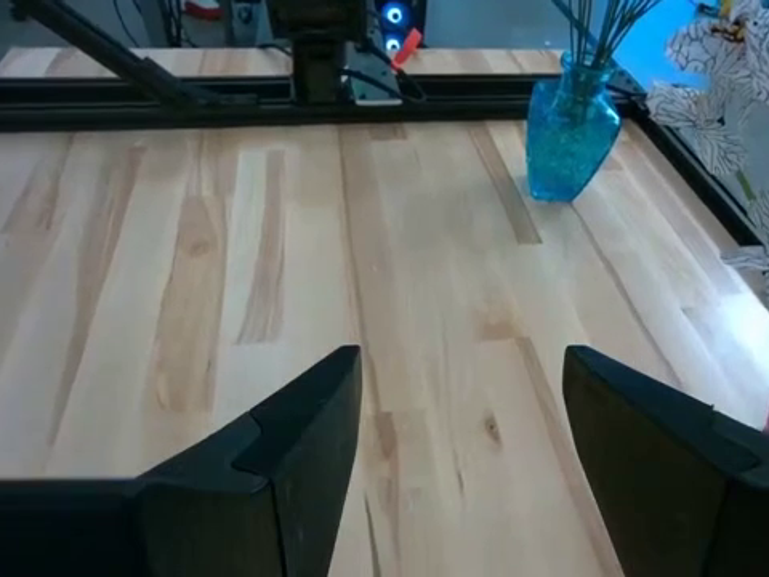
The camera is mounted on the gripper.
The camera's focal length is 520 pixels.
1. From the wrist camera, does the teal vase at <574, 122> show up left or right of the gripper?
For the teal vase at <574, 122>, it's right.
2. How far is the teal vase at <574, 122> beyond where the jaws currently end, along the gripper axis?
The teal vase at <574, 122> is 0.359 metres ahead.
